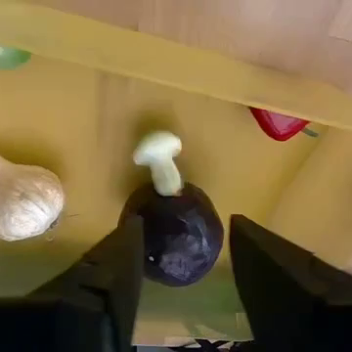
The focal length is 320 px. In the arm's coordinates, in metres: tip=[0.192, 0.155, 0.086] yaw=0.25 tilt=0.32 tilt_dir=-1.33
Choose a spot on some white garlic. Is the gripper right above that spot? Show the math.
White garlic: pixel (19, 199)
Going straight down, the gripper lands at: (176, 102)
Error right in the picture ~ -0.092 m
Error up in the picture ~ -0.044 m
Picture right, in the arm's axes = (cos(yaw), sin(yaw)) = (cos(0.25), sin(0.25)) = (0.969, 0.247)
Picture up, in the arm's axes = (-sin(yaw), cos(yaw)) = (-0.247, 0.969)
Move = error right * picture right + error up * picture up = -0.092 * (0.969, 0.247) + (-0.044) * (-0.247, 0.969) = (-0.078, -0.065) m
Target = tip + move = (0.192, 0.155) + (-0.078, -0.065) = (0.114, 0.090) m
Length of the move = sqrt((-0.078)**2 + (-0.065)**2) = 0.102 m
Lined up (within 0.02 m)? 0.102 >= 0.02, so no
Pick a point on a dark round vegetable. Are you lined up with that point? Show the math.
Dark round vegetable: pixel (171, 233)
Going straight down, the gripper lands at: (176, 102)
Error right in the picture ~ -0.002 m
Error up in the picture ~ -0.070 m
Picture right, in the arm's axes = (cos(yaw), sin(yaw)) = (cos(0.25), sin(0.25)) = (0.969, 0.247)
Picture up, in the arm's axes = (-sin(yaw), cos(yaw)) = (-0.247, 0.969)
Move = error right * picture right + error up * picture up = -0.002 * (0.969, 0.247) + (-0.070) * (-0.247, 0.969) = (0.015, -0.068) m
Target = tip + move = (0.192, 0.155) + (0.015, -0.068) = (0.207, 0.087) m
Length of the move = sqrt(0.015**2 + (-0.068)**2) = 0.070 m
Lined up (within 0.02 m)? 0.070 >= 0.02, so no
